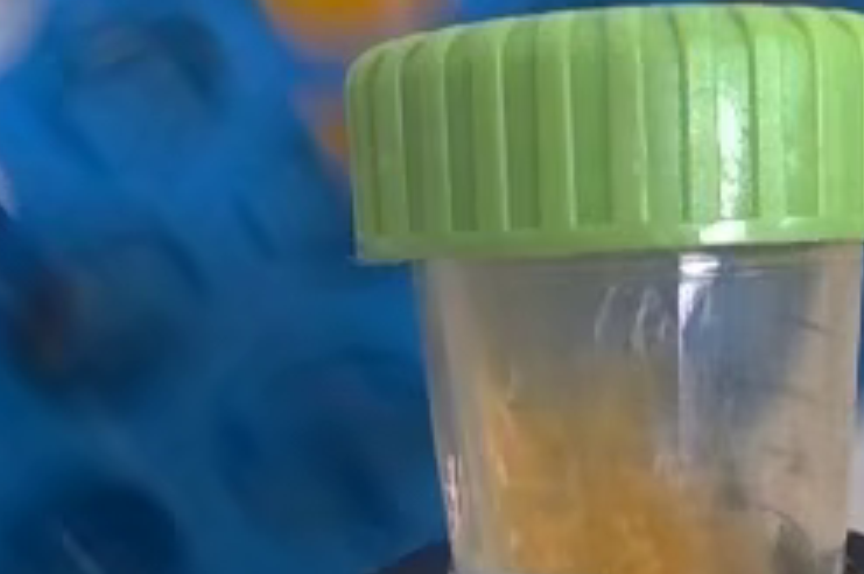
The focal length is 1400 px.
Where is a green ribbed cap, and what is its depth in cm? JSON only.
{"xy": [624, 124], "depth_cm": 7.2}
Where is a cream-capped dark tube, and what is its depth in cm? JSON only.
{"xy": [631, 201], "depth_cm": 7.3}
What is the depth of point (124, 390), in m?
0.18
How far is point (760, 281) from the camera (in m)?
0.08
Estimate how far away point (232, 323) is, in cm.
17.9
